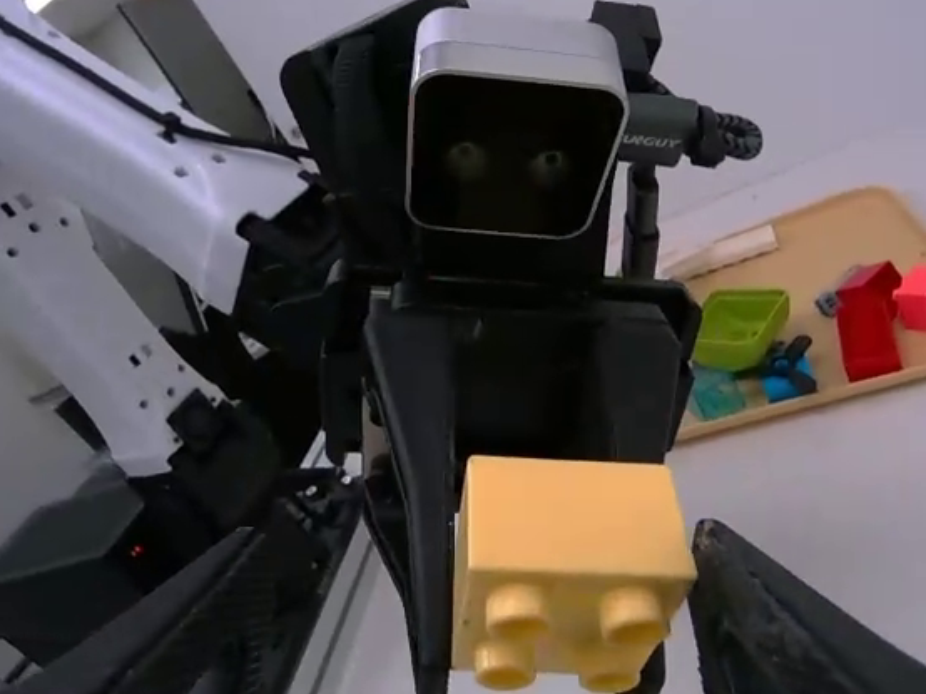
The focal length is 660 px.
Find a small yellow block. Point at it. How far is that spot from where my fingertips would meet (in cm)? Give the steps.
Where the fingertips would meet: at (478, 560), depth ≈ 9.5 cm
Small yellow block: at (574, 579), depth ≈ 8.8 cm
Forward = object depth - fingertip depth = 8.8 - 9.5 = -0.7 cm
Right of the fingertips ≈ 1.3 cm
Down from the fingertips ≈ 0.0 cm
Straight-line distance = √(forward² + right² + down²) = √((-0.7)² + 1.3² + 0.0²) = 1.5 cm
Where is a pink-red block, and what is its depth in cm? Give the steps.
Pixel: (923, 296)
Edge pixels: (922, 265), (922, 330)
Span in the image = 330 - 265 = 65 px
Real span ≈ 4.5 cm
Depth = focal length · real span / span in the image = 660 · 4.5 / 65 = 45.7 cm
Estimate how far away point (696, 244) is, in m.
0.708
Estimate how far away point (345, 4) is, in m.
0.741
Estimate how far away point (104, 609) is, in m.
1.147
